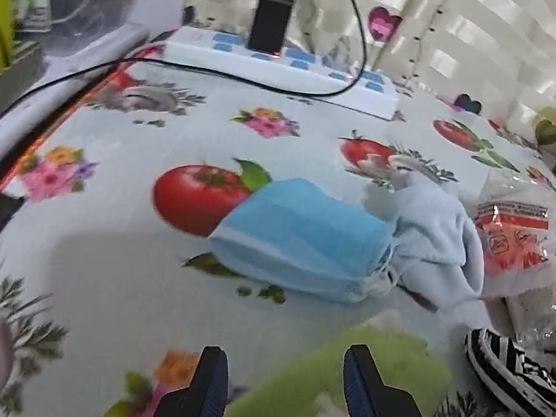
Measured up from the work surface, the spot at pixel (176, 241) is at 0.0 centimeters.
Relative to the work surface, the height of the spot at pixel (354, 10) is 8.3 centimeters.
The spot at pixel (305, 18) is 5.3 centimeters above the work surface.
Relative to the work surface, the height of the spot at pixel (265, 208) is 2.5 centimeters.
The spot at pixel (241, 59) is 2.1 centimeters above the work surface.
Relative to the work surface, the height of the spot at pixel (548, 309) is 4.2 centimeters.
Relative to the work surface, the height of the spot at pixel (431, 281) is 2.0 centimeters.
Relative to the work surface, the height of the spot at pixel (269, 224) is 2.4 centimeters.
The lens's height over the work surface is 16.3 centimeters.
